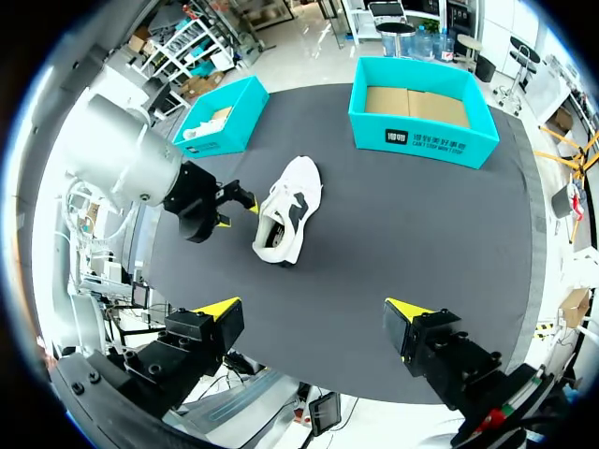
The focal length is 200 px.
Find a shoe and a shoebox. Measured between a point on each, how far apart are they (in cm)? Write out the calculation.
Shoe: at (292, 201), depth ≈ 44.3 cm
Shoebox: at (418, 108), depth ≈ 47.2 cm
Offset across the image ≈ 50.0 cm
Depth offset = 47.2 - 44.3 = 2.9 cm
Straight-line distance = sqrt(offset across the image^2 + depth offset^2) = sqrt(50.0^2 + 2.9^2) = 50.1 cm
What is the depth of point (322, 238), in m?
0.485
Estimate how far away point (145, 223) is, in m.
0.846
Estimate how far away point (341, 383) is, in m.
0.387
